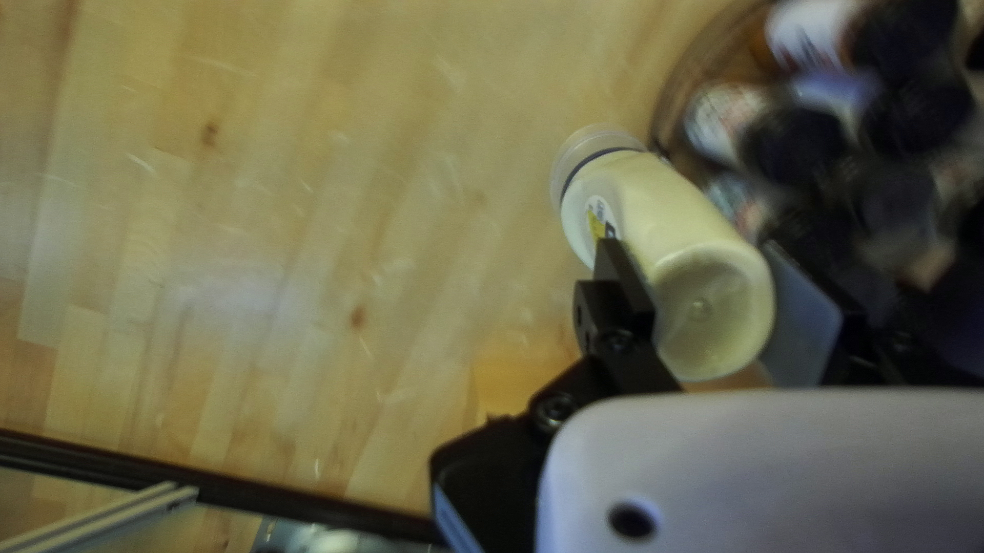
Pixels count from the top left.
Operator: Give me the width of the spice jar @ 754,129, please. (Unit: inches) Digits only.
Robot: 1.8
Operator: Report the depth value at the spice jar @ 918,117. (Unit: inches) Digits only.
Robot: 10.8
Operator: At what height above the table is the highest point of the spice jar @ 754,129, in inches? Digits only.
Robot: 5.4
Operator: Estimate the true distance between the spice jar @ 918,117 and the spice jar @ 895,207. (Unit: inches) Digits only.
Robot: 1.8
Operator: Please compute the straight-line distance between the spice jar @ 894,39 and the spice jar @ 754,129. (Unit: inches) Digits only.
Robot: 2.8
